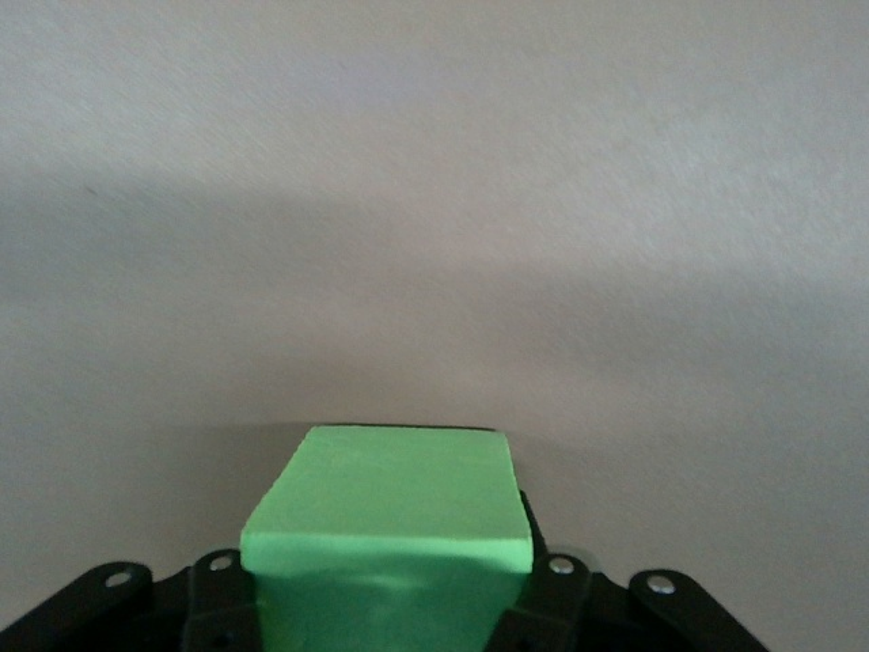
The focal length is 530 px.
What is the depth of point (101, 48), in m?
0.139
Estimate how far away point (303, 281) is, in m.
0.154
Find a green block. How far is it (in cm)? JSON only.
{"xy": [387, 542], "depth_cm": 10.5}
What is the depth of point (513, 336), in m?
0.158
